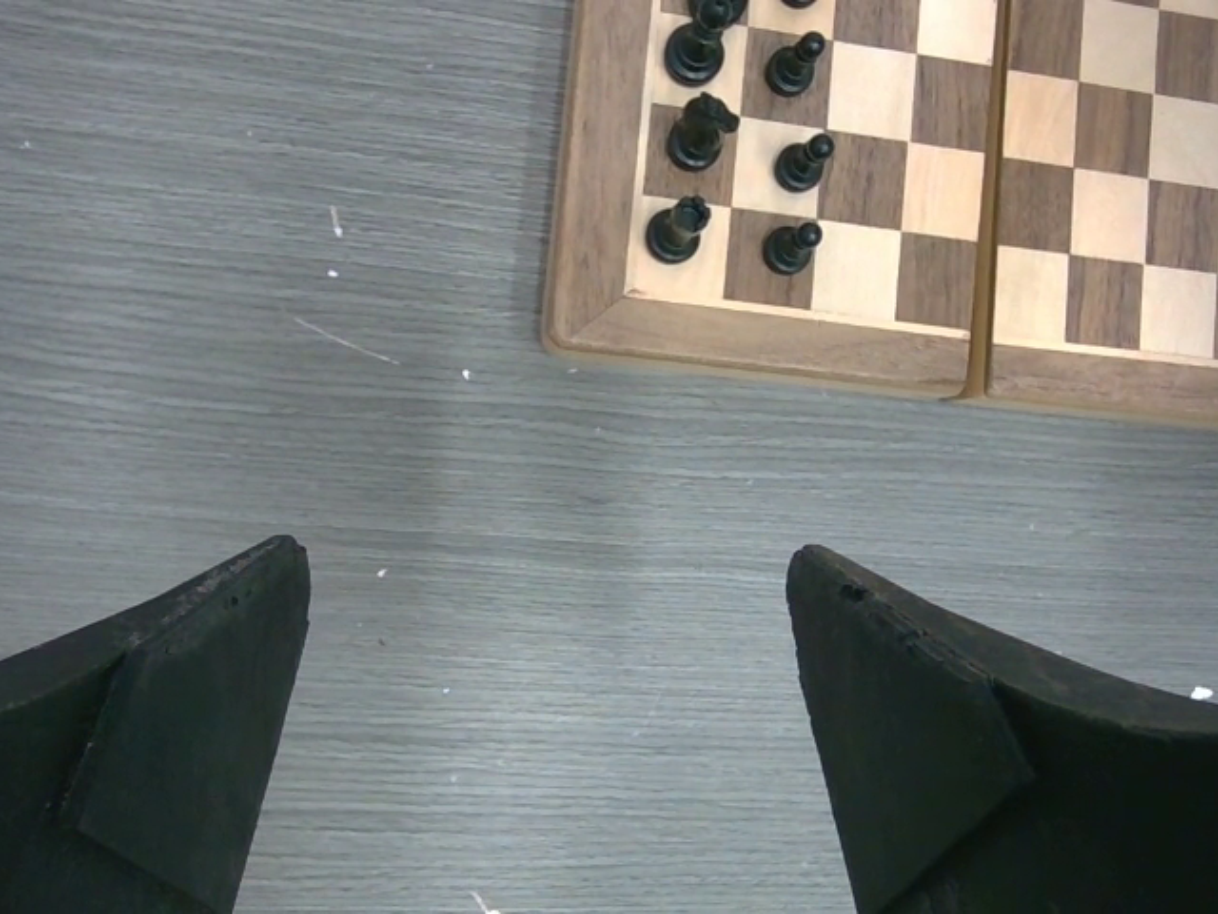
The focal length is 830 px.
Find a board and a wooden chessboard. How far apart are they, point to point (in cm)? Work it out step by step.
Board: at (859, 322), depth: about 27.3 cm
Wooden chessboard: at (1127, 305), depth: about 28.5 cm
Offset across the image: about 10.0 cm
Depth offset = 28.5 - 27.3 = 1.2 cm
Distance = sqrt(offset across the image^2 + depth offset^2) = sqrt(10.0^2 + 1.2^2) = 10.1 cm
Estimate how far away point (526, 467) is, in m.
0.28
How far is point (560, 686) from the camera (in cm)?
28.4
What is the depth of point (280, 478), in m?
0.27
